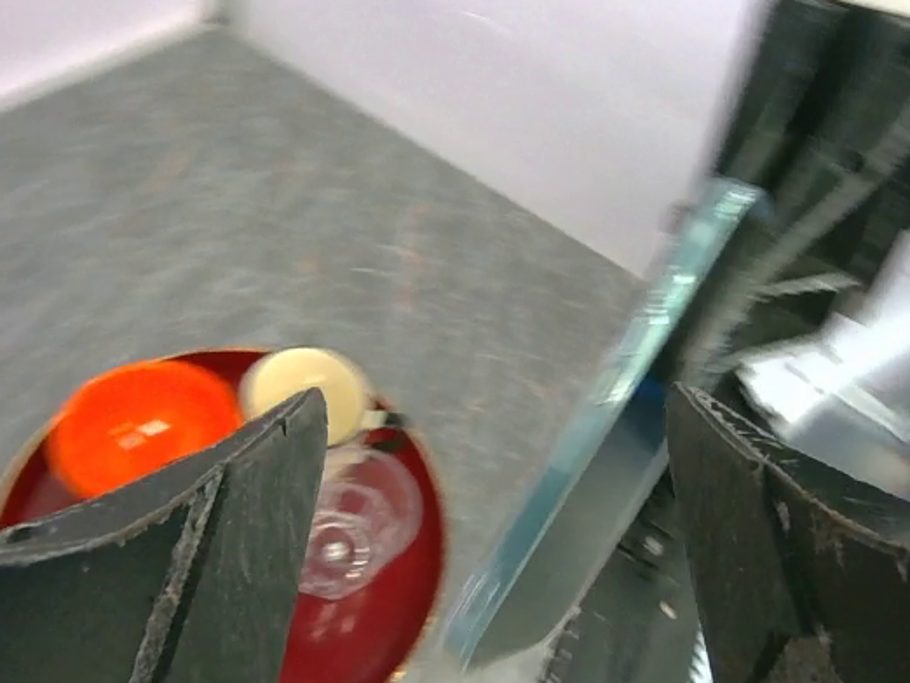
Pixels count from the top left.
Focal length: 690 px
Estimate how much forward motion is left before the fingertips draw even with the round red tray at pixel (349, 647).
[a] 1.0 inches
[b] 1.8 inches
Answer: [b]
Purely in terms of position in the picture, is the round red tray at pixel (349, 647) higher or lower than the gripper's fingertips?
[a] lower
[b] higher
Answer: [a]
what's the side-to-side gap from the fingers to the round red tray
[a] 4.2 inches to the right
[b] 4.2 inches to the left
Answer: [b]
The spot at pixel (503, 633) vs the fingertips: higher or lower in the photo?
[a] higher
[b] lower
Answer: [b]
